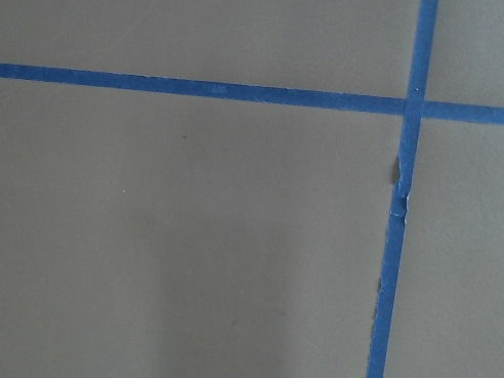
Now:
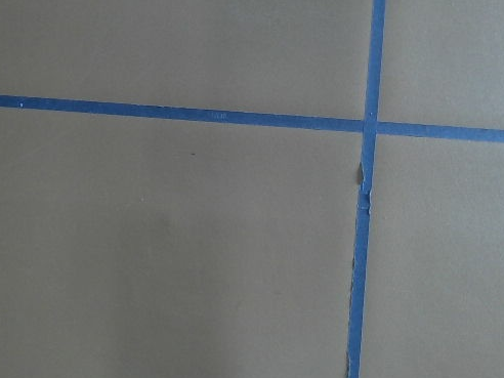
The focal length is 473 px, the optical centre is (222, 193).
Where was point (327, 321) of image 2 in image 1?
[341, 352]
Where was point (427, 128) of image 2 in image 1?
[494, 112]
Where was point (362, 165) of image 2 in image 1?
[399, 159]
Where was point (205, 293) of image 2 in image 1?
[194, 307]
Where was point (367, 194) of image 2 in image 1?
[403, 197]
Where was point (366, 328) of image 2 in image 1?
[390, 364]
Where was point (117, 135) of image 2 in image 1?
[94, 112]
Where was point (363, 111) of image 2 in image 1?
[405, 86]
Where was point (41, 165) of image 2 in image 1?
[9, 145]
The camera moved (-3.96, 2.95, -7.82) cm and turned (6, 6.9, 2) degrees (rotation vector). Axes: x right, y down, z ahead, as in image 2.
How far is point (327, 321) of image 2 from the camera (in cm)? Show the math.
In image 1: (341, 352)
Lens distortion: small
With the camera's turn undone = (341, 352) rotated by (-6, -6.9, -2) degrees = (292, 401)
Disparity in y = 401 - 321 = 80 px
Pixels from centre = 401 - 193 = 208 px
Depth = (focal length * move down - pixels from centre * move ahead) / disparity = (473 * 2.95 - 208 * (-7.82)) / 80 = (1395.35 - (-1626.56)) / 80 = 3021.91 / 80 = 37.8 cm
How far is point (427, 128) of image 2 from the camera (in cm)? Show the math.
In image 1: (494, 112)
Lens distortion: small
With the camera's turn undone = (494, 112) rotated by (-6, -6.9, -2) degrees = (418, 158)
Disparity in y = 158 - 128 = 30 px
Pixels from centre = 158 - 193 = -35 px
Depth = (focal length * move down - pixels from centre * move ahead) / disparity = (473 * 2.95 - (-35) * (-7.82)) / 30 = (1395.35 - 273.7) / 30 = 1121.65 / 30 = 37.4 cm
